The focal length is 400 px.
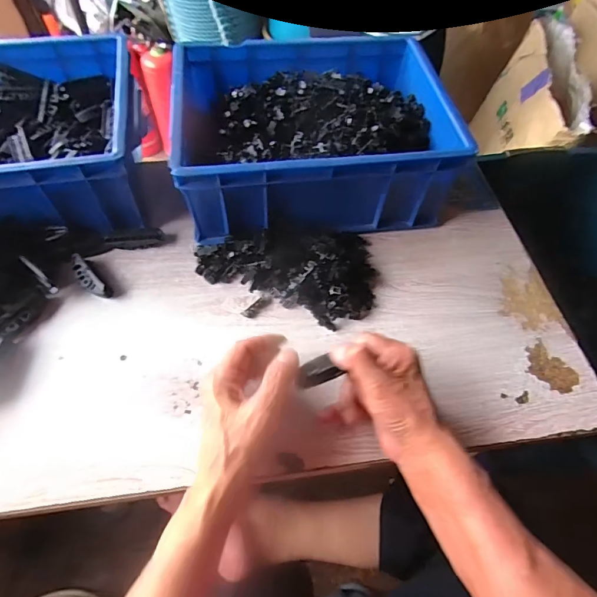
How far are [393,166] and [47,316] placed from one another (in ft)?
1.397

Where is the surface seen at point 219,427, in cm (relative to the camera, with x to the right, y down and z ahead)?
(-6.2, 10.2, 32.0)

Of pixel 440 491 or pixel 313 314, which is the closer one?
pixel 440 491

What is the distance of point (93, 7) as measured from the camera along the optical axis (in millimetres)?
1443

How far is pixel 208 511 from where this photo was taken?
303 mm

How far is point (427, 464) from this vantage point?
0.318m

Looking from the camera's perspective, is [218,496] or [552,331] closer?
[218,496]

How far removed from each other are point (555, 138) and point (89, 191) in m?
1.025

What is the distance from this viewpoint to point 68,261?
0.495 metres

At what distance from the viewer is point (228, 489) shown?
30.9 cm

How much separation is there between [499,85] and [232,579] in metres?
1.420

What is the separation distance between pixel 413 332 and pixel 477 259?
14.7 centimetres

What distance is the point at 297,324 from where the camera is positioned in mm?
468

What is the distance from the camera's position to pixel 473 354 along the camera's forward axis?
17.93 inches

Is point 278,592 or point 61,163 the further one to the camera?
point 278,592

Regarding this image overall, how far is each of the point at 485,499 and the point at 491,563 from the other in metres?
0.041

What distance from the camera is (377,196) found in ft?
1.642

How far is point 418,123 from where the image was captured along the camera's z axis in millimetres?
527

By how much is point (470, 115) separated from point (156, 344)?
1326mm

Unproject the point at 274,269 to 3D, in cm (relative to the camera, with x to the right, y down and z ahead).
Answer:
(-2.9, -3.5, 48.4)

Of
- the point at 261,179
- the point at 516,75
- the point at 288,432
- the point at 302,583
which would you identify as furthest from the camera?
the point at 516,75

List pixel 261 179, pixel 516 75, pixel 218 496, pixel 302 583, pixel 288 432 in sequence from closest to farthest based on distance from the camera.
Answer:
pixel 218 496, pixel 288 432, pixel 261 179, pixel 302 583, pixel 516 75

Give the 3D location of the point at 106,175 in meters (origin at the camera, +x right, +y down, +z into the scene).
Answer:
(-0.209, -0.134, 0.440)
